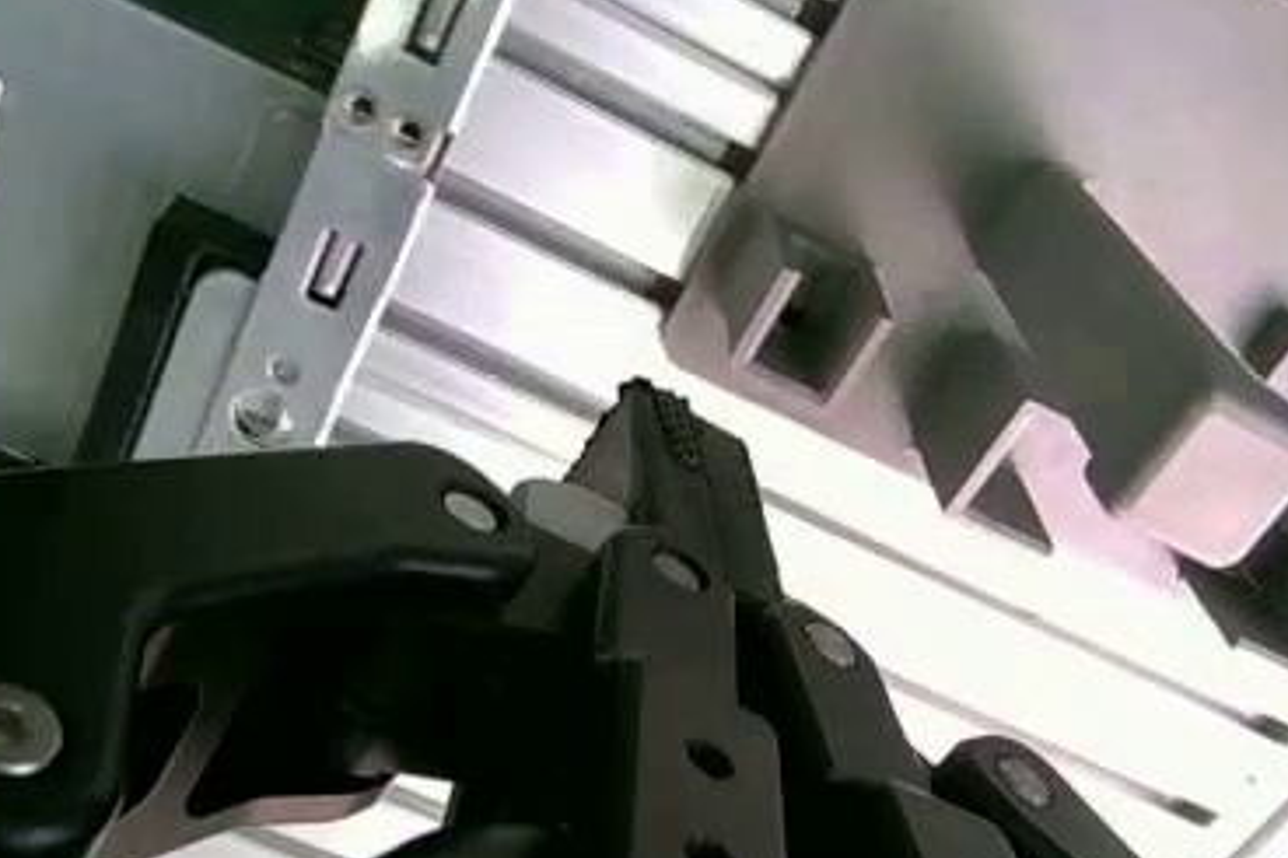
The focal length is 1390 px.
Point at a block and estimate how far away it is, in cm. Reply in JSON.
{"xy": [1202, 457], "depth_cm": 23.2}
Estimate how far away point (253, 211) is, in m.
0.203
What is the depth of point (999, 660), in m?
0.431
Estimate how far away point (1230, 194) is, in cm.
34.7
